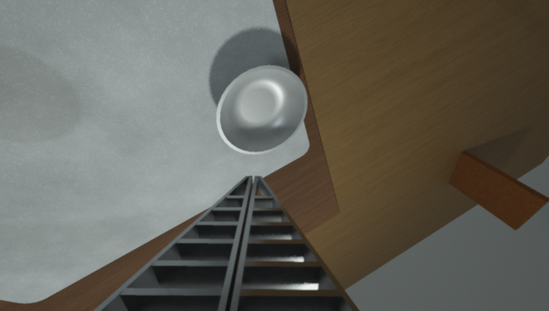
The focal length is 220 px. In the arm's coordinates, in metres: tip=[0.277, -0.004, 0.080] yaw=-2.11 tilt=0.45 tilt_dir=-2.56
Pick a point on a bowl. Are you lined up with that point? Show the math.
Bowl: pixel (261, 109)
Where the gripper would land: (208, 87)
Gap right in the image ≈ 0.049 m
Gap up in the image ≈ -0.029 m
Image right, in the arm's axes = (cos(yaw), sin(yaw)) = (cos(-2.11), sin(-2.11)) = (-0.513, -0.858)
Image up, in the arm's axes = (-sin(yaw), cos(yaw)) = (0.858, -0.513)
Move = gap right × image right + gap up × image up = 0.049 × (-0.513, -0.858) + (-0.029) × (0.858, -0.513) = (-0.050, -0.027) m
Target = tip + move = (0.277, -0.004) + (-0.050, -0.027) = (0.227, -0.031) m
Distance to move = √((-0.050)² + (-0.027)²) = 0.057 m
Lined up (within 0.02 m)? 0.057 ≥ 0.02, so no
